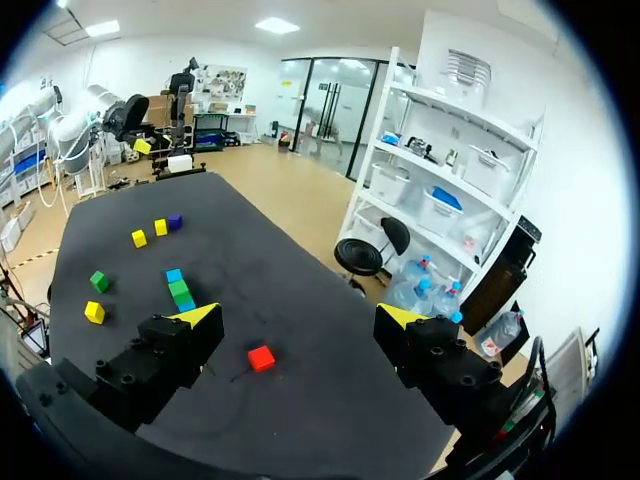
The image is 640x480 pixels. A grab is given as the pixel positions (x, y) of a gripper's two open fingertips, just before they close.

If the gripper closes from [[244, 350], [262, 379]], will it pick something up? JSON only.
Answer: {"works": true}

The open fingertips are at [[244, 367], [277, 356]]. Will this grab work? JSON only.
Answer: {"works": true}

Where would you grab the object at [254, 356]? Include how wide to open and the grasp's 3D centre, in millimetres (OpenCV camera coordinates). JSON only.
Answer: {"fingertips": [[245, 367], [275, 355]], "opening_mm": 53, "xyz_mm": [-71, 202, 281]}

